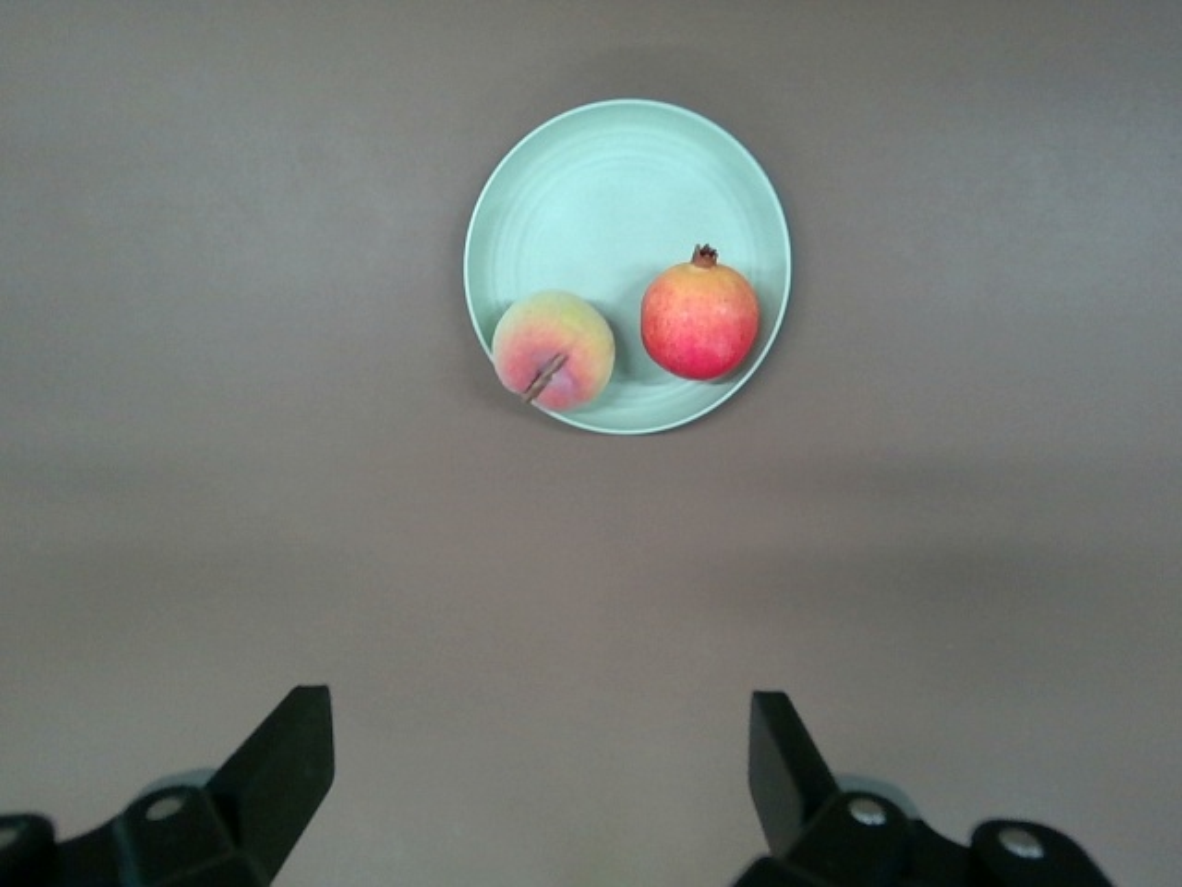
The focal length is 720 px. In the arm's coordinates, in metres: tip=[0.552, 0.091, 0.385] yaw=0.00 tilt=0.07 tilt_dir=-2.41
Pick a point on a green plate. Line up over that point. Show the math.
Green plate: pixel (604, 198)
Where the gripper would land: (603, 442)
Error right in the picture ≈ 0.002 m
Error up in the picture ≈ 0.176 m
Picture right, in the arm's axes = (cos(yaw), sin(yaw)) = (cos(0.00), sin(0.00)) = (1.000, 0.000)
Picture up, in the arm's axes = (-sin(yaw), cos(yaw)) = (0.000, 1.000)
Move = error right × picture right + error up × picture up = 0.002 × (1.000, 0.000) + 0.176 × (0.000, 1.000) = (0.002, 0.176) m
New position = tip + move = (0.552, 0.091) + (0.002, 0.176) = (0.554, 0.267) m
Distance to move = √(0.002² + 0.176²) = 0.176 m
Lined up before the move (within 0.02 m)? 0.176 ≥ 0.02, so no
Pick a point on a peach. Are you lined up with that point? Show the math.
Peach: pixel (551, 340)
Where the gripper would land: (603, 442)
Error right in the picture ≈ -0.030 m
Error up in the picture ≈ 0.077 m
Picture right, in the arm's axes = (cos(yaw), sin(yaw)) = (cos(0.00), sin(0.00)) = (1.000, 0.000)
Picture up, in the arm's axes = (-sin(yaw), cos(yaw)) = (0.000, 1.000)
Move = error right × picture right + error up × picture up = -0.030 × (1.000, 0.000) + 0.077 × (0.000, 1.000) = (-0.030, 0.077) m
New position = tip + move = (0.552, 0.091) + (-0.030, 0.077) = (0.522, 0.168) m
Distance to move = √((-0.030)² + 0.077²) = 0.083 m
Lined up (within 0.02 m)? 0.083 ≥ 0.02, so no
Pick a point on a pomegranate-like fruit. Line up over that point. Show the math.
Pomegranate-like fruit: pixel (699, 309)
Where the gripper would land: (603, 442)
Error right in the picture ≈ 0.062 m
Error up in the picture ≈ 0.096 m
Picture right, in the arm's axes = (cos(yaw), sin(yaw)) = (cos(0.00), sin(0.00)) = (1.000, 0.000)
Picture up, in the arm's axes = (-sin(yaw), cos(yaw)) = (0.000, 1.000)
Move = error right × picture right + error up × picture up = 0.062 × (1.000, 0.000) + 0.096 × (0.000, 1.000) = (0.062, 0.096) m
New position = tip + move = (0.552, 0.091) + (0.062, 0.096) = (0.614, 0.187) m
Distance to move = √(0.062² + 0.096²) = 0.114 m
Lined up before the move (within 0.02 m)? 0.114 ≥ 0.02, so no
